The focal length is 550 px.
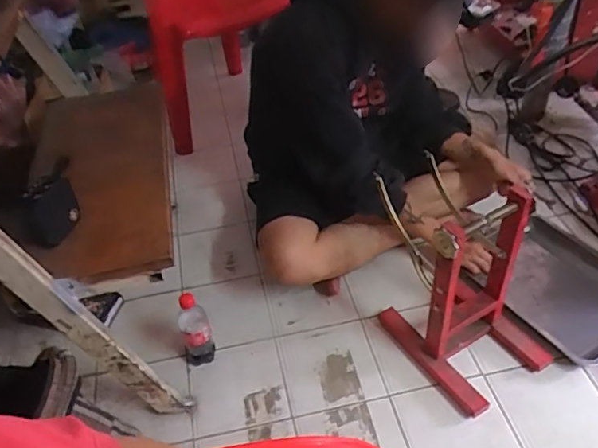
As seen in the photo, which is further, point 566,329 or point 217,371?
point 566,329

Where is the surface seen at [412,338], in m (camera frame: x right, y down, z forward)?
(0.255, 0.259, 1.258)

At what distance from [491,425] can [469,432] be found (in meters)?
0.047

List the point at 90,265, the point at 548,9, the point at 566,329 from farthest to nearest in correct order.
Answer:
the point at 548,9, the point at 566,329, the point at 90,265

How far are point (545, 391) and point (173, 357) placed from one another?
829 mm

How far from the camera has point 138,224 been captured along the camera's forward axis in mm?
1032

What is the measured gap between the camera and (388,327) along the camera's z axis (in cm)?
131.9

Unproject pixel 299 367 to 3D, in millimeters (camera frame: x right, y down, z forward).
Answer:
(2, 329, 1270)

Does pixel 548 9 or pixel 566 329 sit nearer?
pixel 566 329

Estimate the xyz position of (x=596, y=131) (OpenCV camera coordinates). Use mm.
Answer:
(1153, -359, 2174)

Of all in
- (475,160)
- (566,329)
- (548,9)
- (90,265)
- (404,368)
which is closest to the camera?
(90,265)

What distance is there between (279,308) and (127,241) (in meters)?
0.521

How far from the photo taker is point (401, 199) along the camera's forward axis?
4.427 ft

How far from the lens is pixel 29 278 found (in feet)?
2.814

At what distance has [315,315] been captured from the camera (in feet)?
4.532

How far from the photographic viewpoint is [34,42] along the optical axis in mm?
1331

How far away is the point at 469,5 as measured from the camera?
123.2 centimetres

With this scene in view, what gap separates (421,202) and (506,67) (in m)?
0.863

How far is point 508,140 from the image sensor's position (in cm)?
197.5

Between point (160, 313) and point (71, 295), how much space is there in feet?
1.810

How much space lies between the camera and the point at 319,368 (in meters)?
1.254

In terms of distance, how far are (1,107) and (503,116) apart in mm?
1900

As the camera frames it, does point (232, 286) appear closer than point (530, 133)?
Yes
